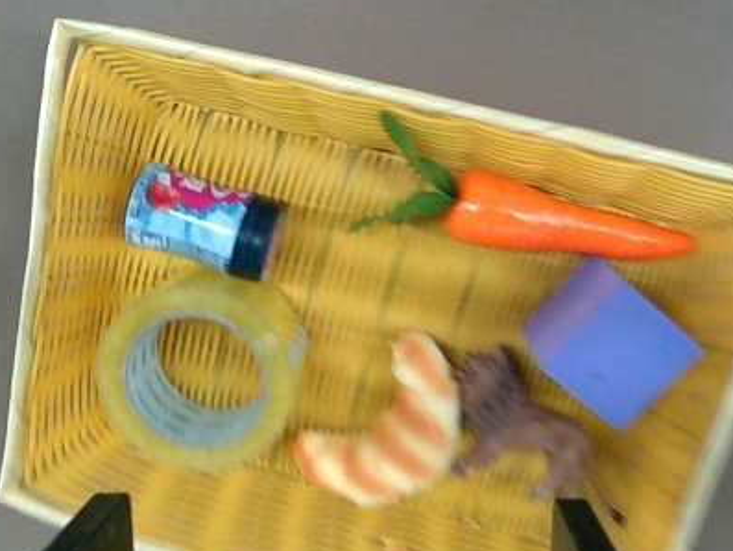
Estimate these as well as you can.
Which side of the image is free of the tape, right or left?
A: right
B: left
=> A
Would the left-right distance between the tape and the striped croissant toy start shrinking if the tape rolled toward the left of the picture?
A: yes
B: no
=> B
